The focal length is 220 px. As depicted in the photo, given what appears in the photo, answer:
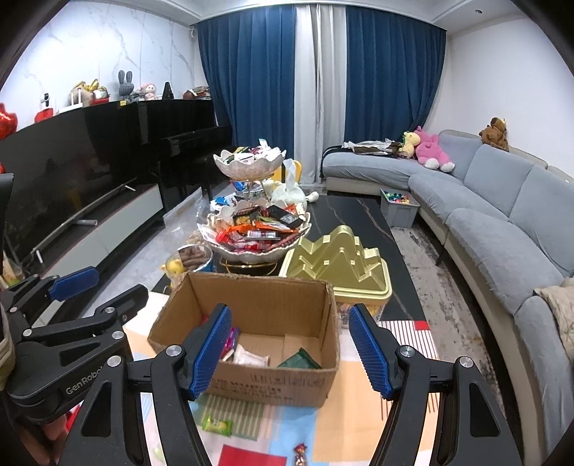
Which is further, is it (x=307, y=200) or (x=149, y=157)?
(x=149, y=157)

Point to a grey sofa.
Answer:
(502, 222)

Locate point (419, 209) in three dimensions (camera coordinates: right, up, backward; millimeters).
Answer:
(984, 285, -1463)

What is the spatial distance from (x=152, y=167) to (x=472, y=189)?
2.64 meters

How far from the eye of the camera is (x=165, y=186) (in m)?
1.60

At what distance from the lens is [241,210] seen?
63.3 cm

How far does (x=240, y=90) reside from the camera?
204.0cm

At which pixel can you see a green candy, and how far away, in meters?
(216, 426), 0.239 meters

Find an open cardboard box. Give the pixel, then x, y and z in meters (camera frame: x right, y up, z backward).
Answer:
(273, 385), at (-0.021, -0.167, -0.227)

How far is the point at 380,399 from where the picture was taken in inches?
11.17

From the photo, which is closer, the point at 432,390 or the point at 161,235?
the point at 432,390

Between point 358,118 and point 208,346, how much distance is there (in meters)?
2.68

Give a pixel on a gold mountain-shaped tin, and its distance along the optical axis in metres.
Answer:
(334,262), 0.363 metres

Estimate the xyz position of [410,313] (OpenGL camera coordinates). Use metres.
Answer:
(0.276, -0.153, -0.438)

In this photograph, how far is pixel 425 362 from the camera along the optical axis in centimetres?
6.5

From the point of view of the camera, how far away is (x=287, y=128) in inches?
88.03

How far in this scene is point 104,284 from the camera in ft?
3.49

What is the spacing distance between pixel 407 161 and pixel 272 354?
214.1 centimetres

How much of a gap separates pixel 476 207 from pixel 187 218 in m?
1.51

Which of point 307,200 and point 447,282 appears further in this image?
point 447,282

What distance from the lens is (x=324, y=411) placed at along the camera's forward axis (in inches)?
10.88
